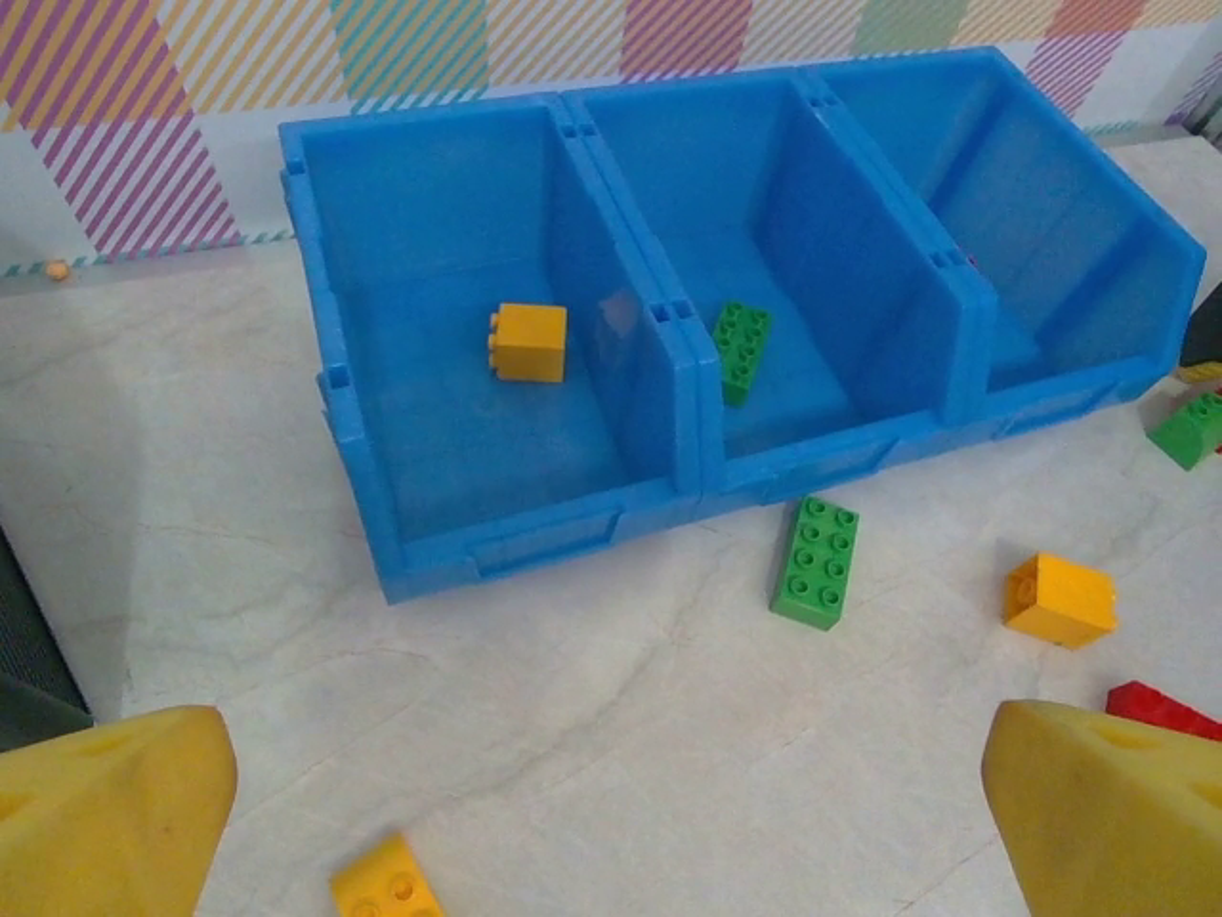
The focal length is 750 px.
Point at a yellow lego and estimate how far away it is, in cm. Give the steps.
Position in the image: (527, 333)
Edge pixels: (525, 378), (529, 304)
Span in the image = sqrt((529 - 525)**2 + (378 - 304)**2) = 74 px
Physical span ~ 4.3 cm
Distance = focal length * physical span / span in the image = 750 * 4.3 / 74 = 43.6 cm
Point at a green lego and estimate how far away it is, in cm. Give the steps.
Position in the image: (812, 583)
Edge pixels: (802, 622), (834, 507)
Span in the image = sqrt((834 - 802)**2 + (622 - 507)**2) = 119 px
Physical span ~ 6.5 cm
Distance = focal length * physical span / span in the image = 750 * 6.5 / 119 = 41.0 cm
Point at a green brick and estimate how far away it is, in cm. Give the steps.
Position in the image: (1190, 434)
Edge pixels: (1180, 411), (1212, 451)
Span in the image = sqrt((1212 - 1180)**2 + (451 - 411)**2) = 51 px
Physical span ~ 3.1 cm
Distance = focal length * physical span / span in the image = 750 * 3.1 / 51 = 45.6 cm
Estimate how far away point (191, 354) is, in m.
0.439
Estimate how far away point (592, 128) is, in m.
0.409
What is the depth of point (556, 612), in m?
0.377
